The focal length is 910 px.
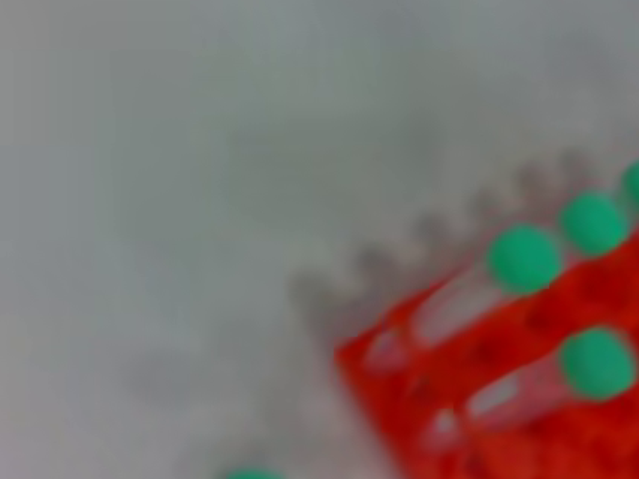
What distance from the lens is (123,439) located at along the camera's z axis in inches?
13.02

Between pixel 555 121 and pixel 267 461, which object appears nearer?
pixel 267 461

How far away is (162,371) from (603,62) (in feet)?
1.24

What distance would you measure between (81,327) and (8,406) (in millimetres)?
41

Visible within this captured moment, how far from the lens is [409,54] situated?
50.5 cm

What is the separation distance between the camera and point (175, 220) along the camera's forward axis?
0.38 meters

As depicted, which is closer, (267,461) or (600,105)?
(267,461)

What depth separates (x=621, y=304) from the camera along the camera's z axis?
411mm

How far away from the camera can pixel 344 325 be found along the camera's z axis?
40.0 cm

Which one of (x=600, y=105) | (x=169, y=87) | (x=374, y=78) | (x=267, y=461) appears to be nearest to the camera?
(x=267, y=461)

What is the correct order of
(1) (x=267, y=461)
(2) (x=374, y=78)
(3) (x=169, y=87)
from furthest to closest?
1. (2) (x=374, y=78)
2. (3) (x=169, y=87)
3. (1) (x=267, y=461)

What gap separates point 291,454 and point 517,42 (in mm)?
311

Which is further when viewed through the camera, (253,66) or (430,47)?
(430,47)

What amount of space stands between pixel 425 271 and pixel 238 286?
101 mm

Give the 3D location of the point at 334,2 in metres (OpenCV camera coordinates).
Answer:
(0.008, -0.129, 0.495)

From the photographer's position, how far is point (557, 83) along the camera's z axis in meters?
0.56

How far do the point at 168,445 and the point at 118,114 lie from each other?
0.479 ft

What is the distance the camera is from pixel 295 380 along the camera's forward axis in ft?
1.23

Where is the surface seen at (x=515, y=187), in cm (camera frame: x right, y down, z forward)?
(10.5, -2.8, 49.6)

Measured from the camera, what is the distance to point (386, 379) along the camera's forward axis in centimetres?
35.0

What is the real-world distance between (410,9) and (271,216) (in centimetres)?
18.2

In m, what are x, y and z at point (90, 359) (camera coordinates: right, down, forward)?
(-0.085, 0.045, 0.338)

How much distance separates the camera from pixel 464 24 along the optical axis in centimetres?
54.1
